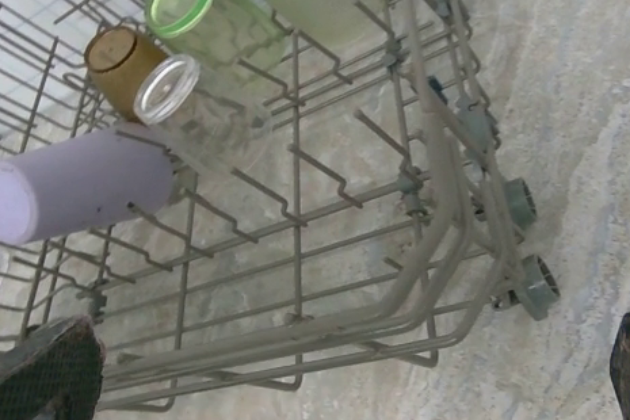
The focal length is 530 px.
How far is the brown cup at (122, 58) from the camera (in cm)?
45.7
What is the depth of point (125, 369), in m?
0.219
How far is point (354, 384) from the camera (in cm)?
32.7
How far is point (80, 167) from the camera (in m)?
0.394
